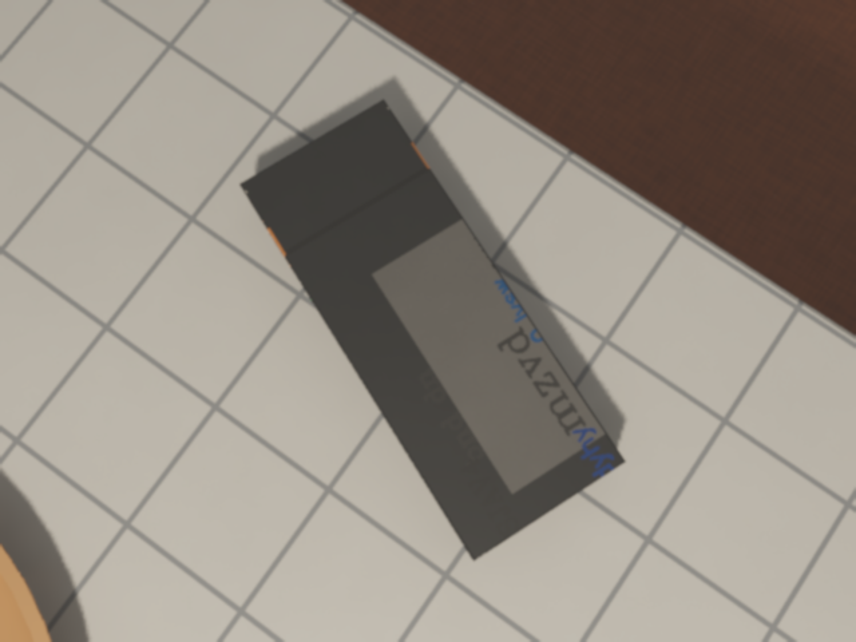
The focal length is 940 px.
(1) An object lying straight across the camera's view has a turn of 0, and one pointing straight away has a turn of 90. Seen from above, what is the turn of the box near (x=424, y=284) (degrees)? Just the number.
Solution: 58
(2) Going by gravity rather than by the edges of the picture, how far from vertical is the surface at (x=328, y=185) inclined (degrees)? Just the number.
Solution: 90
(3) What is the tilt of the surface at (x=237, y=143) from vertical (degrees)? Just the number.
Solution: 90
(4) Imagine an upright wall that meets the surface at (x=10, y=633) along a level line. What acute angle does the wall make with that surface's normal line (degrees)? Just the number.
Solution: 27
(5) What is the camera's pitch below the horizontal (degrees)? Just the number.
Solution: 78
